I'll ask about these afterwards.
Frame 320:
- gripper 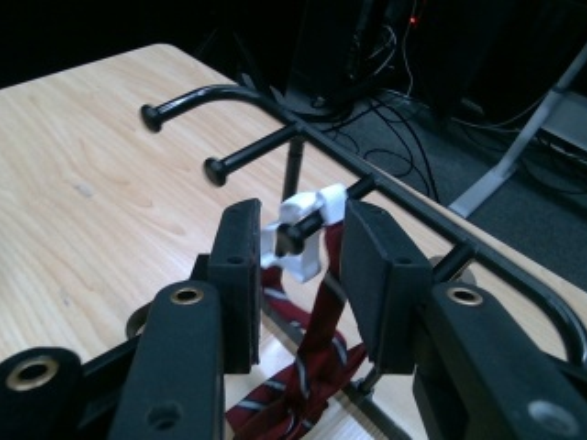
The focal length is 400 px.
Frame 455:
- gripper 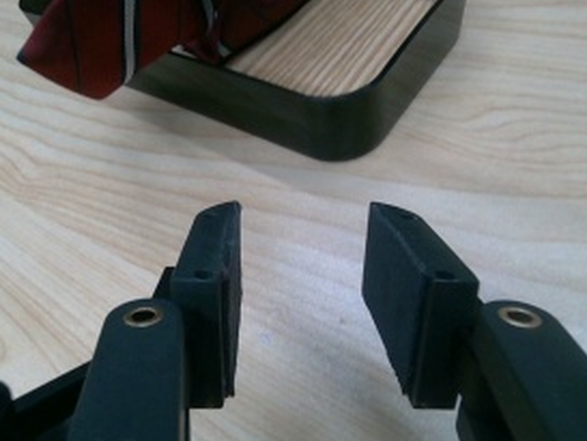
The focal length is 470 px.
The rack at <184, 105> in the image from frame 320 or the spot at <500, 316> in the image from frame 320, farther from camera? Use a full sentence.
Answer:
Between the rack at <184, 105> in the image from frame 320 and the spot at <500, 316> in the image from frame 320, the object deeper in the scene is the rack at <184, 105> in the image from frame 320.
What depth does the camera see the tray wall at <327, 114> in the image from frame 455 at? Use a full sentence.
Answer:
The z-distance from the camera to the tray wall at <327, 114> in the image from frame 455 is 0.15 m.
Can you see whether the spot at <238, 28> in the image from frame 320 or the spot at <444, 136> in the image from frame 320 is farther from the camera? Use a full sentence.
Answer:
Between the spot at <238, 28> in the image from frame 320 and the spot at <444, 136> in the image from frame 320, the more distant from the lens is the spot at <444, 136> in the image from frame 320.
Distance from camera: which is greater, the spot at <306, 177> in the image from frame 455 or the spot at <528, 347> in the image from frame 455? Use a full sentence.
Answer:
Depth comparison of the spot at <306, 177> in the image from frame 455 and the spot at <528, 347> in the image from frame 455: the farther is the spot at <306, 177> in the image from frame 455.
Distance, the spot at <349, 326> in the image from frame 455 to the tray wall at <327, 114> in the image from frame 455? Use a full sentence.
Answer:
In the real scene, the spot at <349, 326> in the image from frame 455 and the tray wall at <327, 114> in the image from frame 455 are separated by 0.06 m, point to point.
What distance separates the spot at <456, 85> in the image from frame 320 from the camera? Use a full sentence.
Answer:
The depth of the spot at <456, 85> in the image from frame 320 is 1.50 m.
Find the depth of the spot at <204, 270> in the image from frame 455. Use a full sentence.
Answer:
The camera's distance to the spot at <204, 270> in the image from frame 455 comes out to 0.08 m.
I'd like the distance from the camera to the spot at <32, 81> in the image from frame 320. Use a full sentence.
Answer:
From the lens, the spot at <32, 81> in the image from frame 320 is about 0.51 m away.
